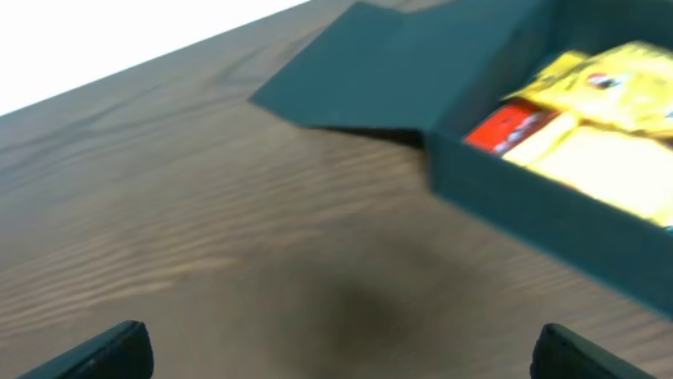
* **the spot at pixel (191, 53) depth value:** 53.9 centimeters.
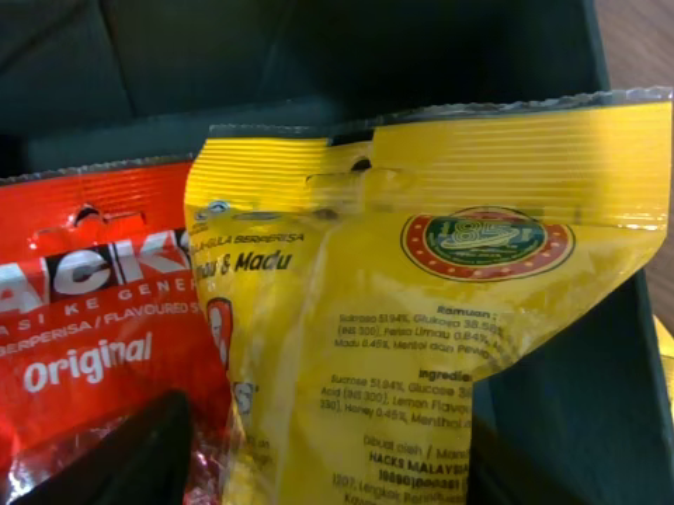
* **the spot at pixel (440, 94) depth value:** 18.2 centimeters.
